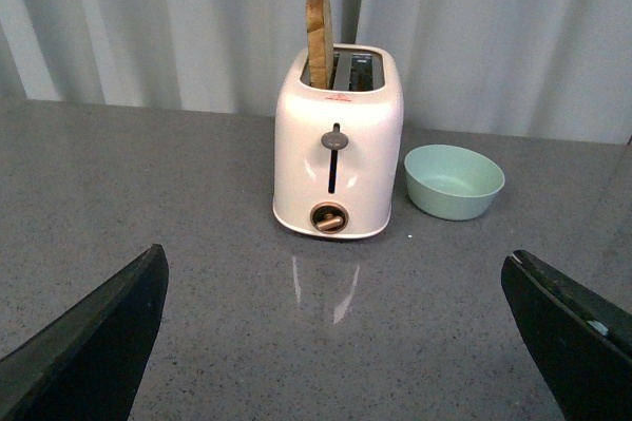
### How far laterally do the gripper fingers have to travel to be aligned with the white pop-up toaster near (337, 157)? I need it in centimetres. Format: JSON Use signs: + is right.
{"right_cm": 3.1}

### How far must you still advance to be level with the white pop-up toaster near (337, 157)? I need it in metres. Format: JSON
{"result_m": 0.267}

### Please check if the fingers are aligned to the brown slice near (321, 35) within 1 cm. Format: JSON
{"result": false}

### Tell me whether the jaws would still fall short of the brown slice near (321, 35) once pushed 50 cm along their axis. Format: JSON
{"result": false}

